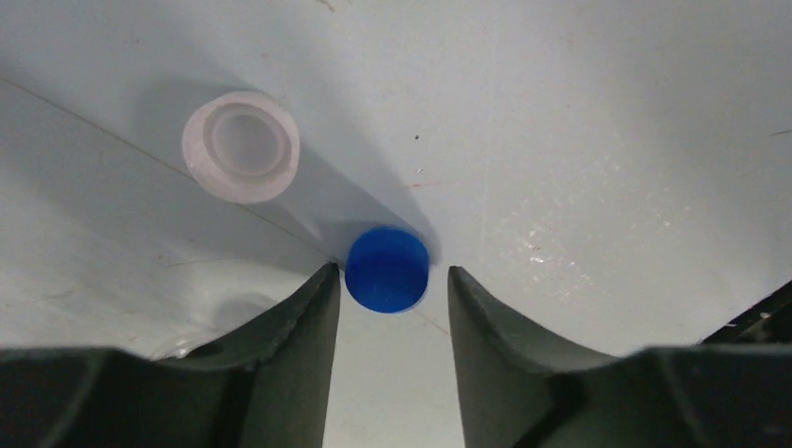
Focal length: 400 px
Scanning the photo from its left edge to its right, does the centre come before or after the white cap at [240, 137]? After
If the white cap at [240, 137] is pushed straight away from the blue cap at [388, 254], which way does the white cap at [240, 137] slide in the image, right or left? Left
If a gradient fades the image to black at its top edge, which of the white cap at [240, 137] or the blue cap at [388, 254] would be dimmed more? The white cap
